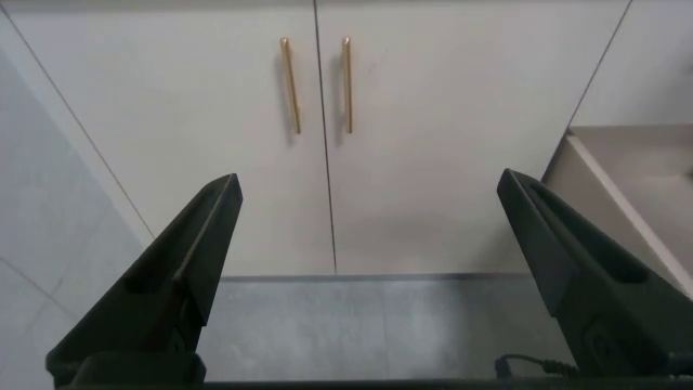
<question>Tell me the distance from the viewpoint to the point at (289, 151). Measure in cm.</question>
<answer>60.3 centimetres</answer>
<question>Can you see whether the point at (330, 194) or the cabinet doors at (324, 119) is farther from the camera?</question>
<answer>the point at (330, 194)</answer>
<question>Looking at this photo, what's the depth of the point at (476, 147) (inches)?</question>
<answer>24.0 inches</answer>
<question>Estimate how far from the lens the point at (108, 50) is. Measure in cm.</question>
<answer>47.6 centimetres</answer>
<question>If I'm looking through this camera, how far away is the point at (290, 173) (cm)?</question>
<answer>63.9 centimetres</answer>
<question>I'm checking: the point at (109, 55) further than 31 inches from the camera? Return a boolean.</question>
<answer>false</answer>
